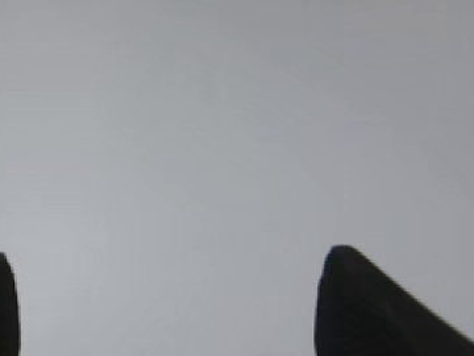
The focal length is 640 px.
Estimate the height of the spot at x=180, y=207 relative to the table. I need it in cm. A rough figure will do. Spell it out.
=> Zero centimetres
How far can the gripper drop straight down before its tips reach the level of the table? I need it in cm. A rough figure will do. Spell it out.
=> Twenty-two centimetres
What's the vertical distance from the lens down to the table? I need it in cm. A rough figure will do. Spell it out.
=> Thirty-four centimetres
